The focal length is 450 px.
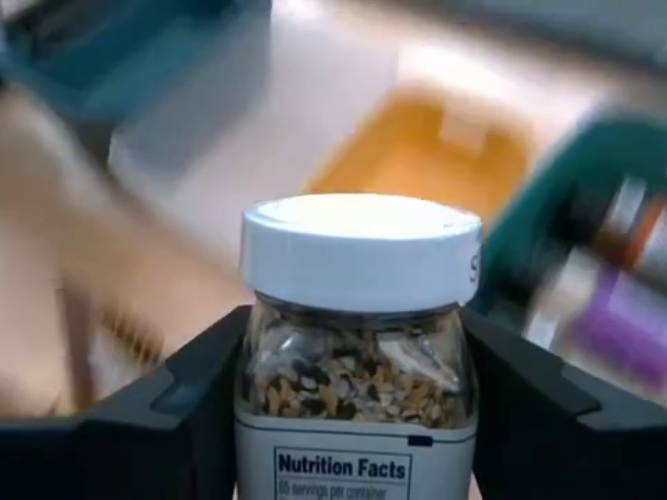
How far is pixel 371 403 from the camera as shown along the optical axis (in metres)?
0.068

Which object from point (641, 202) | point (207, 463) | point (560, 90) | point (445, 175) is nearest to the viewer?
point (207, 463)

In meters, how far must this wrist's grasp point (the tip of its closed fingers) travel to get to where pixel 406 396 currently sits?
0.042

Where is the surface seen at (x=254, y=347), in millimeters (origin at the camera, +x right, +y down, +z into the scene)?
(-13, 16, 75)

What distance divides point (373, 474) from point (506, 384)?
0.027 m

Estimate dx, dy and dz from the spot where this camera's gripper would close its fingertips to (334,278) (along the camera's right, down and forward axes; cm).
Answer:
(-0.4, -1.5, -4.2)

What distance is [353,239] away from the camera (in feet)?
0.219

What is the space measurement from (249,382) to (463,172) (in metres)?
0.302

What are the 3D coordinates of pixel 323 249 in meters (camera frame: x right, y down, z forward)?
(-0.002, 0.000, 0.068)

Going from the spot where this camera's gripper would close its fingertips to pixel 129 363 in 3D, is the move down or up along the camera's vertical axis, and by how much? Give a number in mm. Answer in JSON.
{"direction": "down", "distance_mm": 33}

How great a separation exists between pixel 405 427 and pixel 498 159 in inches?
11.11

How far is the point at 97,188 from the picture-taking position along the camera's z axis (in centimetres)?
35.4

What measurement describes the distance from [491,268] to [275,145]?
0.212 metres

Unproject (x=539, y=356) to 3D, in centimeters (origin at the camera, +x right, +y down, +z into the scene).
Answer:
(3.5, 1.8, 7.9)

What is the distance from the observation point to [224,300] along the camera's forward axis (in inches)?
11.86

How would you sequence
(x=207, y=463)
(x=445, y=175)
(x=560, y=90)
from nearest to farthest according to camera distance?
1. (x=207, y=463)
2. (x=445, y=175)
3. (x=560, y=90)

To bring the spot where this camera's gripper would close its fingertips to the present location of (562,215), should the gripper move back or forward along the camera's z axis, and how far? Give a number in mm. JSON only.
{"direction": "forward", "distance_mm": 156}

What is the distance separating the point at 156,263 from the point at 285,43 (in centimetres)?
26.1

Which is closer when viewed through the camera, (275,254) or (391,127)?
(275,254)

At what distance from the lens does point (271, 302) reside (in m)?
0.075

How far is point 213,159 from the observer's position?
1.199 feet

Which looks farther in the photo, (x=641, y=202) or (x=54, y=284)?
(x=54, y=284)

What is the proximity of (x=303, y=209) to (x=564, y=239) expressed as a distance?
0.775 feet

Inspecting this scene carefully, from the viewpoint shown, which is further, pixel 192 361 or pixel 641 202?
pixel 641 202

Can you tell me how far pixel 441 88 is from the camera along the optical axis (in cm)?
40.4

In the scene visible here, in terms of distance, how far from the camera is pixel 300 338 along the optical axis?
7.1cm

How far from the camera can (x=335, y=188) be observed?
297 mm
